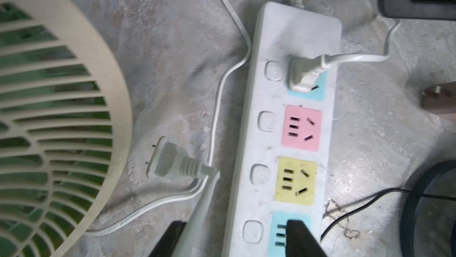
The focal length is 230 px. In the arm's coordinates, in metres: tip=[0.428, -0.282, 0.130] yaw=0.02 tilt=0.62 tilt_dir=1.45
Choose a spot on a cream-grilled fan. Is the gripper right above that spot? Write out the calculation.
Cream-grilled fan: at (6, 107)
Spot straight below the gripper: (225, 180)
Error right in the image ~ -0.097 m
Error up in the image ~ 0.048 m
Image right, in the arm's axes = (cos(yaw), sin(yaw)) = (cos(0.02), sin(0.02)) = (1.000, 0.020)
Image up, in the arm's axes = (-sin(yaw), cos(yaw)) = (-0.020, 1.000)
Move = error right * image right + error up * image up = -0.097 * (1.000, 0.020) + 0.048 * (-0.020, 1.000) = (-0.098, 0.046) m
Goal = tip + move = (0.428, -0.282) + (-0.098, 0.046) = (0.330, -0.236) m
Length of the move = sqrt((-0.098)**2 + 0.046**2) = 0.108 m
Lined up (within 0.02 m)? 0.108 >= 0.02, so no
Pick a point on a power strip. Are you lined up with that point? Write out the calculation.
Power strip: at (299, 31)
Spot straight below the gripper: (225, 180)
Error right in the image ~ 0.063 m
Error up in the image ~ 0.124 m
Image right, in the arm's axes = (cos(yaw), sin(yaw)) = (cos(0.02), sin(0.02)) = (1.000, 0.020)
Image up, in the arm's axes = (-sin(yaw), cos(yaw)) = (-0.020, 1.000)
Move = error right * image right + error up * image up = 0.063 * (1.000, 0.020) + 0.124 * (-0.020, 1.000) = (0.061, 0.125) m
Goal = tip + move = (0.428, -0.282) + (0.061, 0.125) = (0.489, -0.157) m
Length of the move = sqrt(0.061**2 + 0.125**2) = 0.139 m
Lined up (within 0.02 m)? 0.139 >= 0.02, so no
